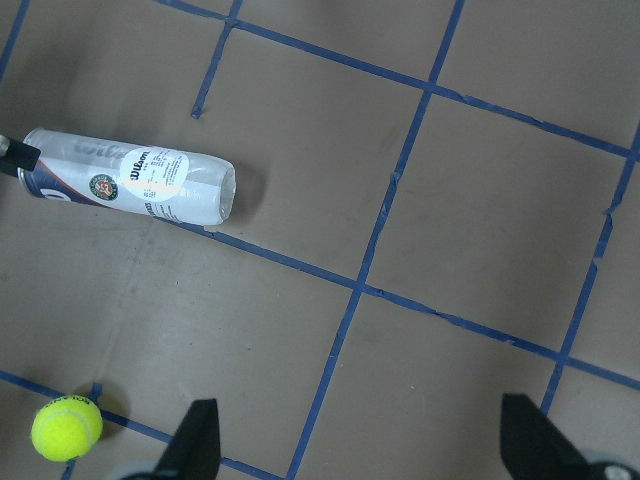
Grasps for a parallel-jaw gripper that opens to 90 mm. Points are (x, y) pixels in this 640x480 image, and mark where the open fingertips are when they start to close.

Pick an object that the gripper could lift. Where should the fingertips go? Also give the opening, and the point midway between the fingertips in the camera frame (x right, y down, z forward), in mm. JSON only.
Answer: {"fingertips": [[50, 391], [92, 460]], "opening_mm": 88, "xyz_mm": [-277, 206, 500]}

